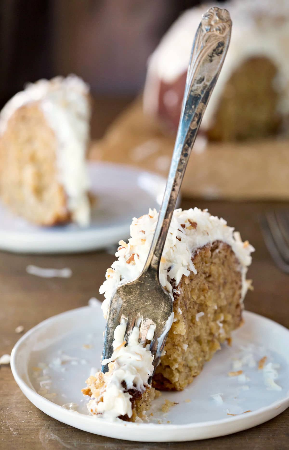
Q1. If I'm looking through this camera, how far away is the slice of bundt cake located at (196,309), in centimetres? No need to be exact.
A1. 40 centimetres.

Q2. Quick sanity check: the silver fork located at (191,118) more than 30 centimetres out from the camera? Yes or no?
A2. Yes.

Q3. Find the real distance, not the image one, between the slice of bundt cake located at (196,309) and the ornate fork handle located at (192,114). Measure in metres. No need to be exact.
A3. 0.09 metres.

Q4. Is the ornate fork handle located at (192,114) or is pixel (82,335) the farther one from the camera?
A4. Pixel (82,335).

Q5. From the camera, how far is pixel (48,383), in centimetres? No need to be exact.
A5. 39 centimetres.

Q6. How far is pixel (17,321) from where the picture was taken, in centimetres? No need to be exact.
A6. 46 centimetres.

